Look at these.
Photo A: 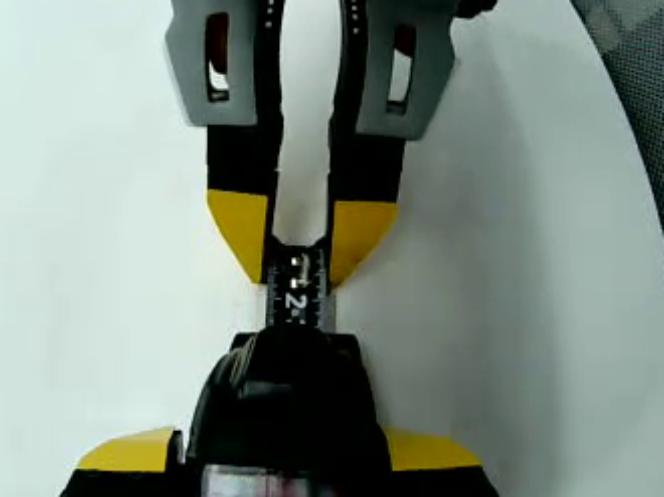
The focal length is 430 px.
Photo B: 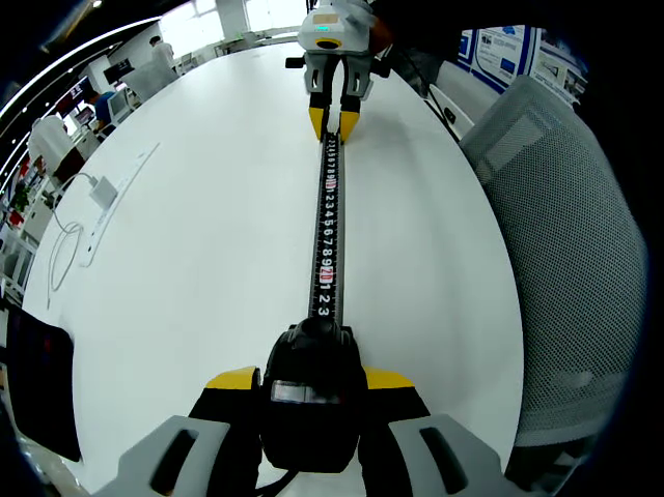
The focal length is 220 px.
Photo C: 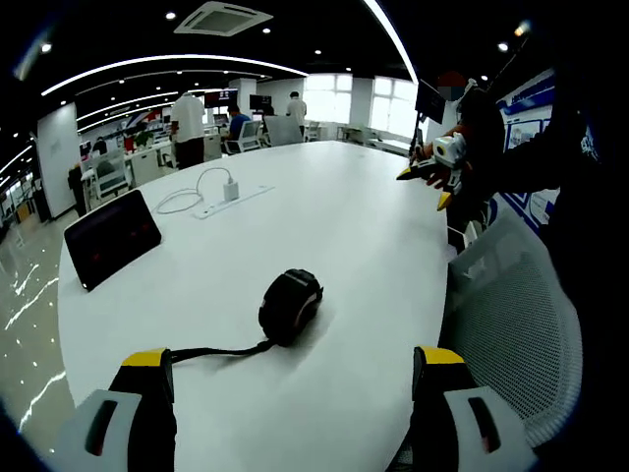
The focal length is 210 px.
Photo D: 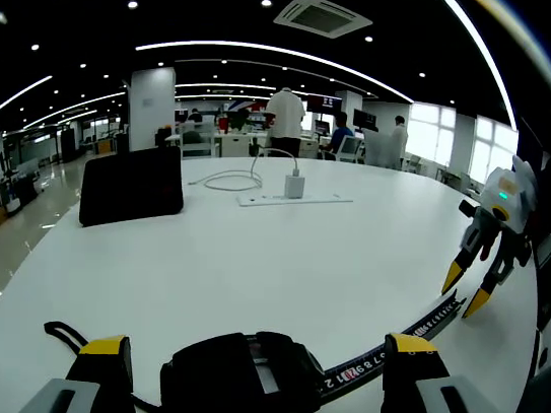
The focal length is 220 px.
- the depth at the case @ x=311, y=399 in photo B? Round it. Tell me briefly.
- Roughly 7 cm.
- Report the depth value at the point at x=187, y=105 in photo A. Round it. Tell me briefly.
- It's 12 cm away.
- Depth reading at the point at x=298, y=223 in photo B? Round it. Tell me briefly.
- The point at x=298, y=223 in photo B sits about 21 cm away.
